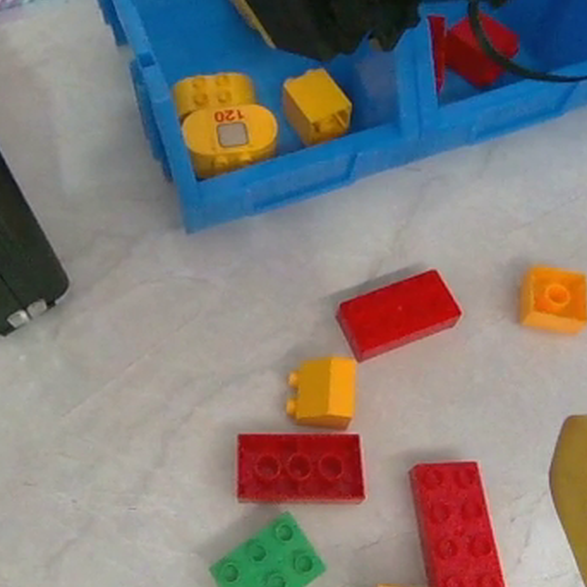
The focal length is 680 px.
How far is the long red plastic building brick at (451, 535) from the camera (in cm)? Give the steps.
Real span ≈ 3.5 cm
Endpoints: (423, 542), (491, 527)
Apparent span = √((491 − 423)² + (542 − 527)²) = 70 px
Depth = focal length × real span / apparent span = 680 × 3.5 / 70 = 34.0 cm
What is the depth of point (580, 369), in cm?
38.1
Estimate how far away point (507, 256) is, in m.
0.422
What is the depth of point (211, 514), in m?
0.354
